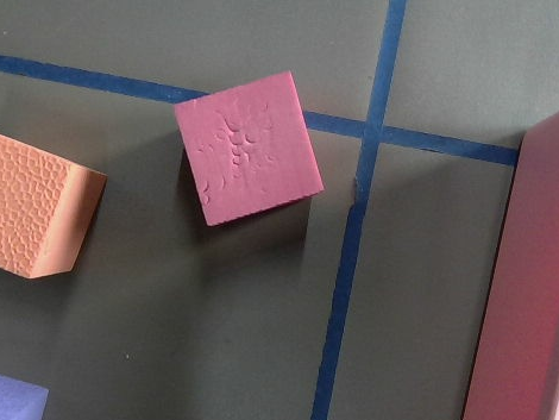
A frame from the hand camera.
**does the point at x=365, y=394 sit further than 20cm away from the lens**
Yes

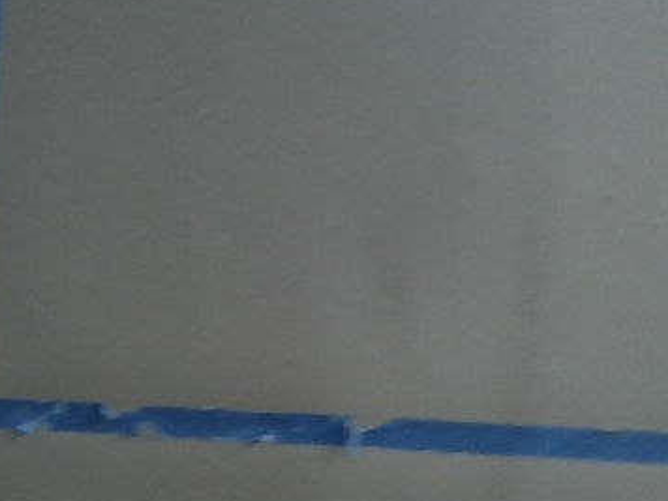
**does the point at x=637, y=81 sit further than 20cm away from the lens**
Yes

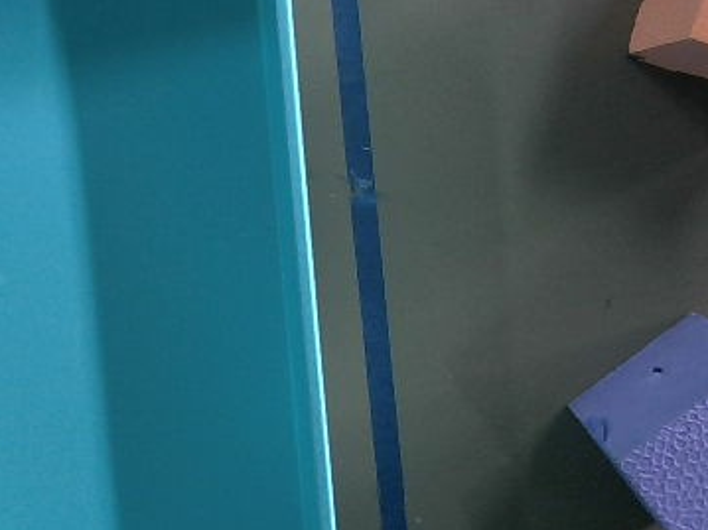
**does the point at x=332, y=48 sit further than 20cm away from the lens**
Yes

